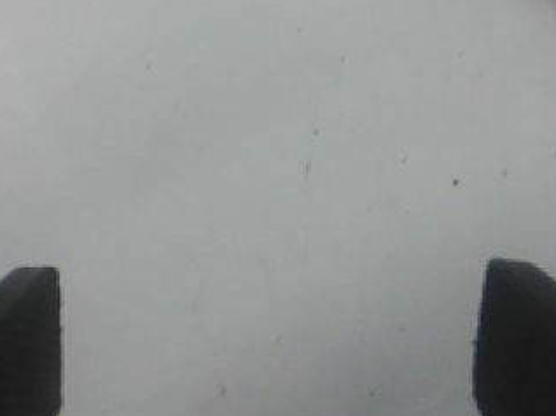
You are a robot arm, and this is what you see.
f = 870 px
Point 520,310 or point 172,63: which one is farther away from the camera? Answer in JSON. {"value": "point 172,63"}
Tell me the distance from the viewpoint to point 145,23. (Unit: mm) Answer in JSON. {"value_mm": 312}
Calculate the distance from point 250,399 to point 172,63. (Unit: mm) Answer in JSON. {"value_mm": 122}
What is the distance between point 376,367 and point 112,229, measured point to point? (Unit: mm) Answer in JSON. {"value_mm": 107}
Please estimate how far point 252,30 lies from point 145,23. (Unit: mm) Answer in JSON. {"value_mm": 39}
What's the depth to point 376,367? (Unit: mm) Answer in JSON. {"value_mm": 327}
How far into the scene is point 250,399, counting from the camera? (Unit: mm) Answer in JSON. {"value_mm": 319}
